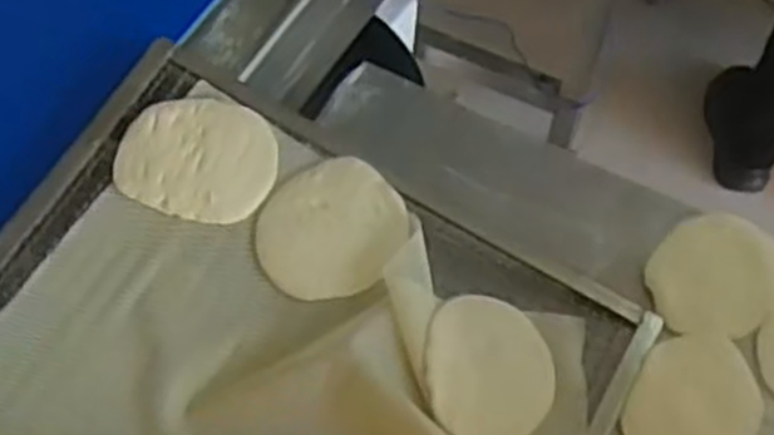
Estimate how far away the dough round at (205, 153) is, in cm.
66.1
